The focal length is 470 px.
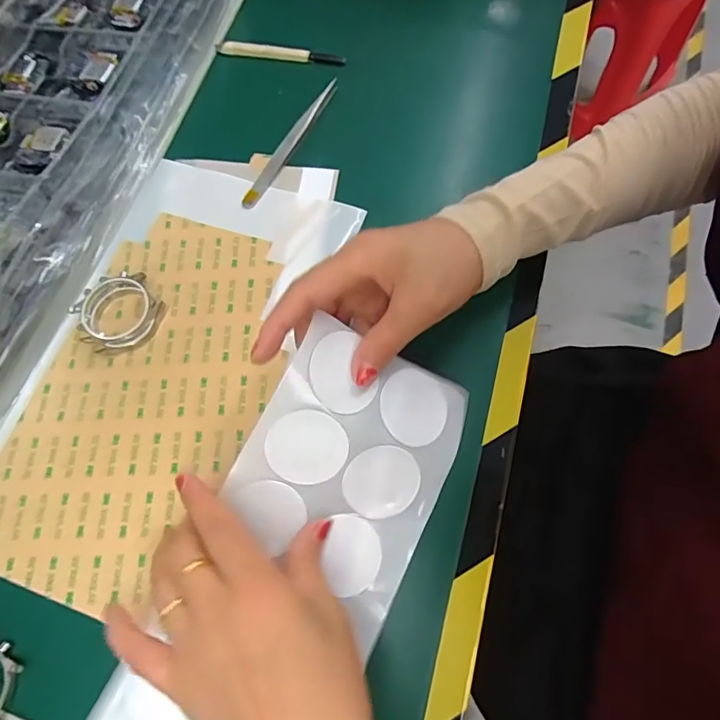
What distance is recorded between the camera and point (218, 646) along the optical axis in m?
0.195

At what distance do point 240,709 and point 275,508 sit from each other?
90 millimetres

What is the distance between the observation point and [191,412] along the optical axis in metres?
0.299

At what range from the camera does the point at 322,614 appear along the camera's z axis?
20.6cm

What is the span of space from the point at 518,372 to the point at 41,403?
317 mm

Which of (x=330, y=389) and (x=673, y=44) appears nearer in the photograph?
(x=330, y=389)

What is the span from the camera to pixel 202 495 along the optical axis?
230 mm

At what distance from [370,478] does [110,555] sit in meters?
0.158

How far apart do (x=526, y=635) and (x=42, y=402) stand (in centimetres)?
39.0

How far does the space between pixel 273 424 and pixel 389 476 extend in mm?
70

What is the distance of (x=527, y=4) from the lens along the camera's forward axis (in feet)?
1.338

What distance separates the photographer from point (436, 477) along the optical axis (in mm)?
268

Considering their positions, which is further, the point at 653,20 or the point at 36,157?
the point at 653,20

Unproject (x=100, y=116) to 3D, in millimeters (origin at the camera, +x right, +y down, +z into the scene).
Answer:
(-187, -174, 340)

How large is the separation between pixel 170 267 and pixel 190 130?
0.529 ft

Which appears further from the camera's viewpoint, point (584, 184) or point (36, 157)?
point (36, 157)

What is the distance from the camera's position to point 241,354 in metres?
0.309

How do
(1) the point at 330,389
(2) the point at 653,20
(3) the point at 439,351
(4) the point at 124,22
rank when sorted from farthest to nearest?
(2) the point at 653,20 → (4) the point at 124,22 → (3) the point at 439,351 → (1) the point at 330,389

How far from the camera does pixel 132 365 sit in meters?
0.313

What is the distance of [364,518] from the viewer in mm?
263

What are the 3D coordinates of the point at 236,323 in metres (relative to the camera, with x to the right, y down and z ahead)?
(-0.082, -0.024, 0.317)

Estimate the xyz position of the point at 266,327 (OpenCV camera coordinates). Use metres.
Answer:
(-0.043, -0.015, 0.220)

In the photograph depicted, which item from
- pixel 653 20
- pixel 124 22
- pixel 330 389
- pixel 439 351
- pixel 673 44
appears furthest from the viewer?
pixel 673 44
